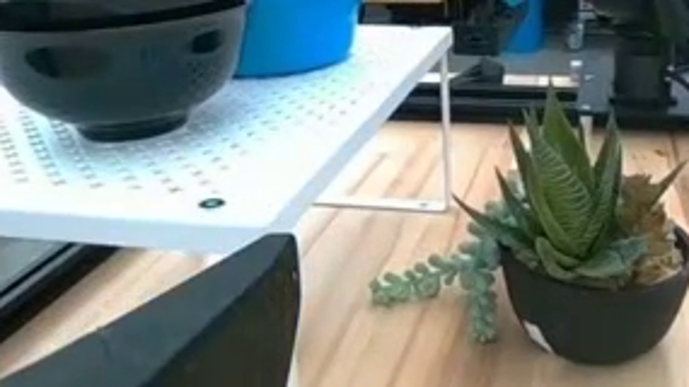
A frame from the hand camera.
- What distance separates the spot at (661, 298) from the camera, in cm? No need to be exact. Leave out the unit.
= 37
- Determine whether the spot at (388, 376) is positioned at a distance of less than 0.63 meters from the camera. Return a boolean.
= True
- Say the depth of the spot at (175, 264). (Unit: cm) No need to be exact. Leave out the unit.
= 58
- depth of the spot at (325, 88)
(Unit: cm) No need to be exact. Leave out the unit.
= 42
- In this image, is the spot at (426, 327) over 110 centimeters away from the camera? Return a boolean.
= False
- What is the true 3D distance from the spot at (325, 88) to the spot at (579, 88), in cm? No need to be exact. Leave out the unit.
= 45
